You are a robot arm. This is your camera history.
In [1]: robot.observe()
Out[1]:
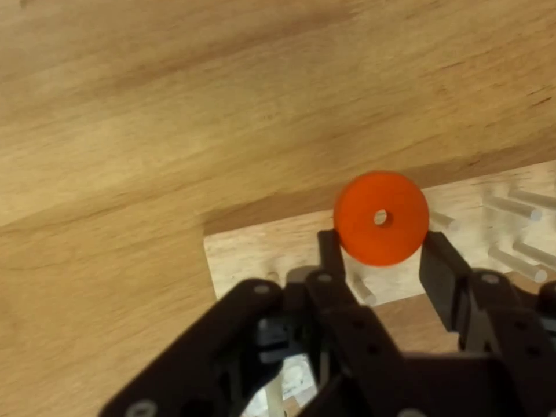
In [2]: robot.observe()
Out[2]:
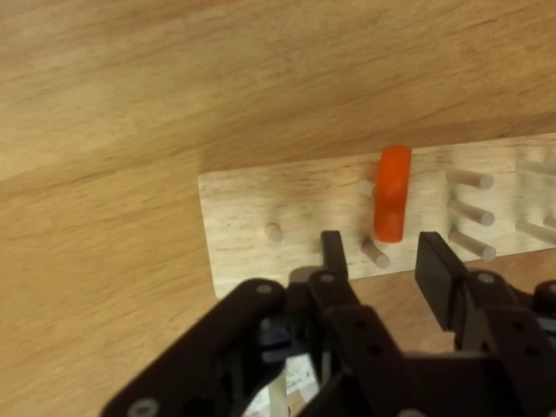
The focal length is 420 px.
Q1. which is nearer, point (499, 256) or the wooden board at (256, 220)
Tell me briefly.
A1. the wooden board at (256, 220)

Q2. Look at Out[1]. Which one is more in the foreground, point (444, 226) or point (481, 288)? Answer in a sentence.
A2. I'd say point (481, 288).

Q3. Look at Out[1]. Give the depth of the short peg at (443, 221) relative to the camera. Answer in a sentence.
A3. It's 7.7 inches away.

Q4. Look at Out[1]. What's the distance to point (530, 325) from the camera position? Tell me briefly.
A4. 3.7 inches, roughly.

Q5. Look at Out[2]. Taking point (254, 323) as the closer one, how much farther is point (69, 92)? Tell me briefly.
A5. By about 2.6 inches.

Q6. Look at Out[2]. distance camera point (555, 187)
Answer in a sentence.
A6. That's 7.2 inches.

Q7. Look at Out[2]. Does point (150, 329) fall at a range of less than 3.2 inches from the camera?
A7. No

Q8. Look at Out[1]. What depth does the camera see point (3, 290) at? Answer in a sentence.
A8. It's about 7.8 inches away.

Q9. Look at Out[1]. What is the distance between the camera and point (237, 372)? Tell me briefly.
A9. 3.9 inches from the camera.

